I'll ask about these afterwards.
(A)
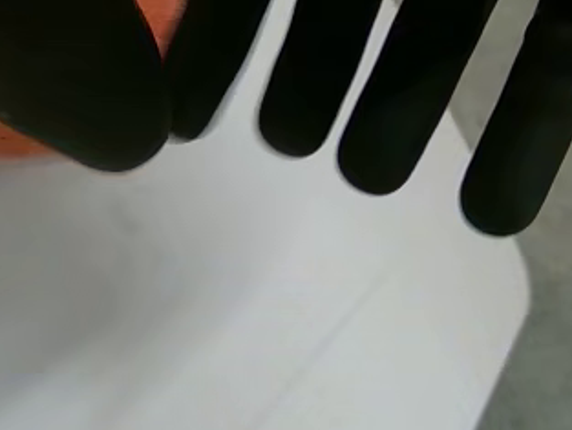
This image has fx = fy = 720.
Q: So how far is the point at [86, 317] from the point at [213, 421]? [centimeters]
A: 7.2
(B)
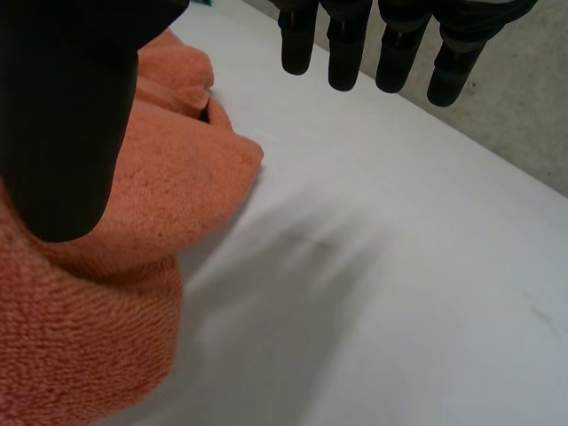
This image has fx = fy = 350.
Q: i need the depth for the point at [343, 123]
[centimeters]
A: 45.2
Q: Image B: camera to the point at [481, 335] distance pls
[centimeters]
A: 25.3
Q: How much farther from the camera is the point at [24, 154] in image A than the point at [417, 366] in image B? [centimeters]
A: 6.2
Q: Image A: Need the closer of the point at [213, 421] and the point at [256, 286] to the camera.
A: point at [213, 421]
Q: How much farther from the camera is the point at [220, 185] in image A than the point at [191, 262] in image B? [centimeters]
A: 14.7
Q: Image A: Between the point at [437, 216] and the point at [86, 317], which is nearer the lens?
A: point at [86, 317]
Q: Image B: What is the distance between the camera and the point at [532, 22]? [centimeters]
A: 52.6
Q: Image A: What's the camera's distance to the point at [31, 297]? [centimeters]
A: 26.0
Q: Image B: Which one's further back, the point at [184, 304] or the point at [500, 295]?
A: point at [500, 295]
